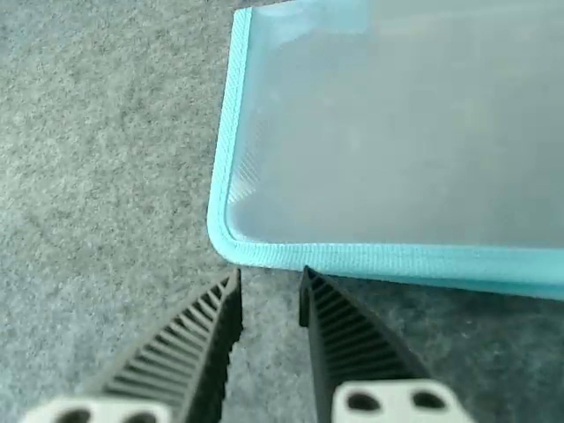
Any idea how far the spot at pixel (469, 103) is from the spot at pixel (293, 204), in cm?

The 3D distance between the spot at pixel (469, 103) and the spot at pixel (293, 204) comes to 7.6 cm.

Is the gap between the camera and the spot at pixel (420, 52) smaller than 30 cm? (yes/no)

yes

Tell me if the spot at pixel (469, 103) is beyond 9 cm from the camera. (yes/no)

yes

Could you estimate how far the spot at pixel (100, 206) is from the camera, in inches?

The distance from the camera to the spot at pixel (100, 206) is 7.8 in.

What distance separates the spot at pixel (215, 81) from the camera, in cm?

Measured from the camera, the spot at pixel (215, 81) is 19.3 cm away.

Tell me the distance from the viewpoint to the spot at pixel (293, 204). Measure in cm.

The spot at pixel (293, 204) lies at roughly 16.3 cm from the camera.

